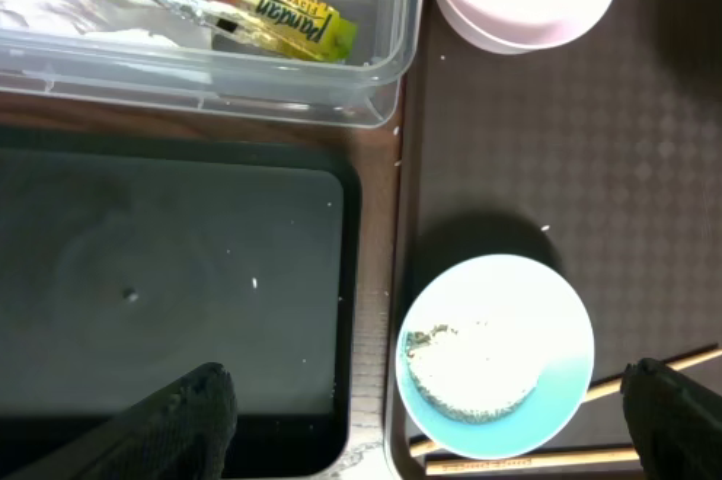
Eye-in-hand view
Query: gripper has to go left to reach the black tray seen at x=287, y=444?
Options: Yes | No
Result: Yes
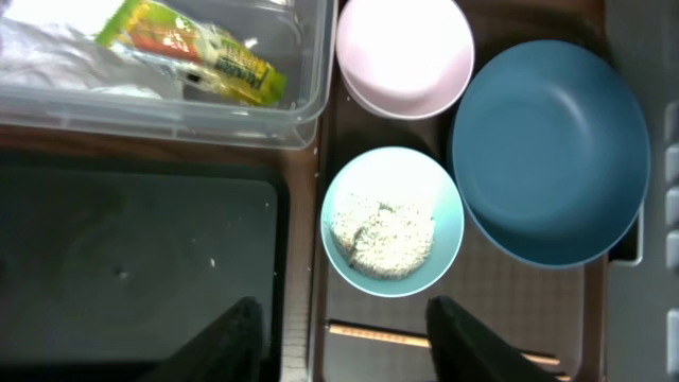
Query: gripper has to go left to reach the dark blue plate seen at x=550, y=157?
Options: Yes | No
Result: No
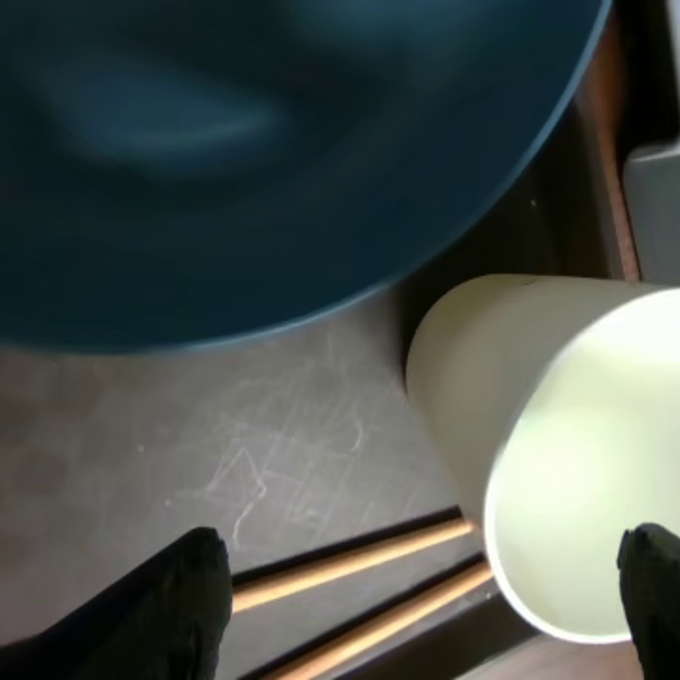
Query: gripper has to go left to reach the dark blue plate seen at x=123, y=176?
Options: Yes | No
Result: Yes
